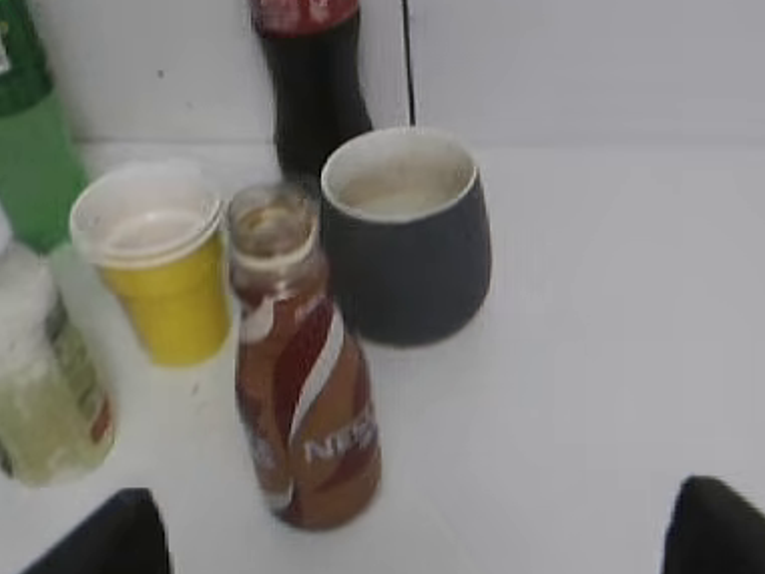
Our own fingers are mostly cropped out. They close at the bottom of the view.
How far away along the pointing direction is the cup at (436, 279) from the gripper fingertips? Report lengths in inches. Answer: 13.6
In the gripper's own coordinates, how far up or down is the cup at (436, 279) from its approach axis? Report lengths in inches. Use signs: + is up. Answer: -3.5
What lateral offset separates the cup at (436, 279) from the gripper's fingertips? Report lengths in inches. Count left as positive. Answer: -0.5
